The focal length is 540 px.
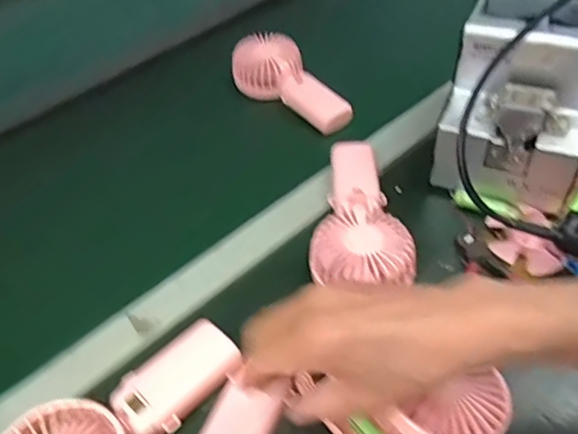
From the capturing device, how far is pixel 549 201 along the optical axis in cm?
48.7

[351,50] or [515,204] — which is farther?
[351,50]

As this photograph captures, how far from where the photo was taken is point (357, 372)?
0.274 m

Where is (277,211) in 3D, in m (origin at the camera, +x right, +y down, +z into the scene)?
(-0.011, -0.005, 0.536)

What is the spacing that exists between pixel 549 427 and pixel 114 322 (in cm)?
35.3

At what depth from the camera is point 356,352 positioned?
0.272 metres

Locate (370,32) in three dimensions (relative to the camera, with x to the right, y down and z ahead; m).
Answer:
(0.267, -0.603, 1.756)

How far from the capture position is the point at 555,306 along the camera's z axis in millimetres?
285

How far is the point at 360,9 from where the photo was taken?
5.677 feet

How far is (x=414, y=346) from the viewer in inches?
10.74

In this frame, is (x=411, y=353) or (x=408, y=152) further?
(x=408, y=152)

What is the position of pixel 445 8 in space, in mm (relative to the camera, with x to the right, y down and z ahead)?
(445, -593, 1528)

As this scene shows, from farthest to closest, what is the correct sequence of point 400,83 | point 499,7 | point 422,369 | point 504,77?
1. point 400,83
2. point 499,7
3. point 504,77
4. point 422,369

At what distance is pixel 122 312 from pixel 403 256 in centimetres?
24.5

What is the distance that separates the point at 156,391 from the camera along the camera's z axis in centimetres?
38.6

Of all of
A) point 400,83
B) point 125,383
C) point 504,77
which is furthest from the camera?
point 400,83

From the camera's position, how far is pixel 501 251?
469 millimetres

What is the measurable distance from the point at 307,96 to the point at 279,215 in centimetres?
17.9

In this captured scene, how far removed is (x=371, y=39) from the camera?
1.770 meters

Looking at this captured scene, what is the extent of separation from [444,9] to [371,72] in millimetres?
360

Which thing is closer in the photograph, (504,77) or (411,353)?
(411,353)

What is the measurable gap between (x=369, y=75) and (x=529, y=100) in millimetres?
1454

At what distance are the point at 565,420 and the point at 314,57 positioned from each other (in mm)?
1701
